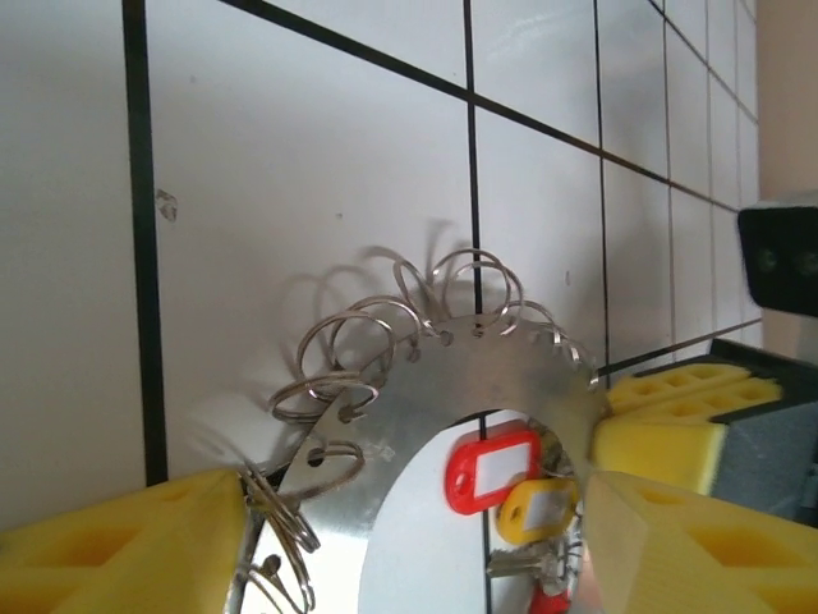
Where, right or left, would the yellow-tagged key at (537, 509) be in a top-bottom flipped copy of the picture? Right
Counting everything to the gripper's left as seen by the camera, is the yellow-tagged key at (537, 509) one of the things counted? No
